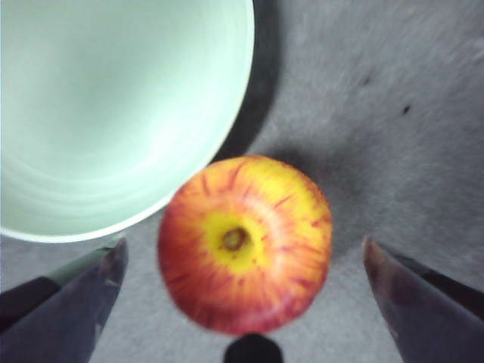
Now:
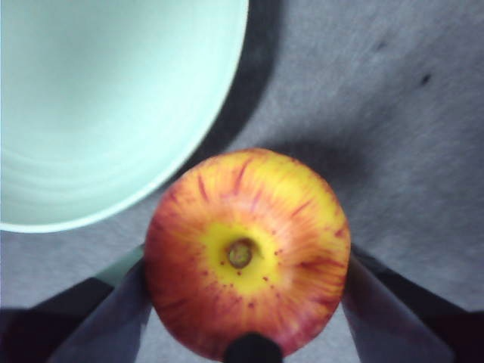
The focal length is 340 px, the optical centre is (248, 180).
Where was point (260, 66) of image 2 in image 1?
[262, 98]
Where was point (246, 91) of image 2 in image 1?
[250, 118]
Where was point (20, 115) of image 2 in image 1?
[46, 137]
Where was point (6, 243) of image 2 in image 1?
[24, 255]
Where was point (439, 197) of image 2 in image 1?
[422, 212]
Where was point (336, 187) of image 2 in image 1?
[330, 203]
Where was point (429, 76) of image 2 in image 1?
[409, 106]
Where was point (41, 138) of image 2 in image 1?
[65, 158]
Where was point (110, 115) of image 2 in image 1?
[128, 138]
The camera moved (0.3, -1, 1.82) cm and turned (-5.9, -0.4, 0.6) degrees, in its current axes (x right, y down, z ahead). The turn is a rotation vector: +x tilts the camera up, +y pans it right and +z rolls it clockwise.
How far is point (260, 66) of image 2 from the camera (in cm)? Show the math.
In image 1: (262, 98)
Lens distortion: small
Without the rotation = (262, 98) rotated by (5.9, 0.4, -0.6) degrees = (264, 60)
Disparity in y = 60 − 66 = -6 px, too small to triangulate
Depth by eye ≈ 16.3 cm
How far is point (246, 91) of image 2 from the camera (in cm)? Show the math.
In image 1: (250, 118)
Lens distortion: small
Without the rotation = (250, 118) rotated by (5.9, 0.4, -0.6) degrees = (252, 81)
Disparity in y = 81 − 91 = -10 px
Pixels from centre = 81 − 180 = -99 px
Depth = (focal length × move down − pixels from centre × move ahead) ÷ disparity = (340 × (-1) − (-99) × 1.82) ÷ (-10) = (-340 − (-180.18)) ÷ (-10) = -159.82 ÷ (-10) = 16.0 cm
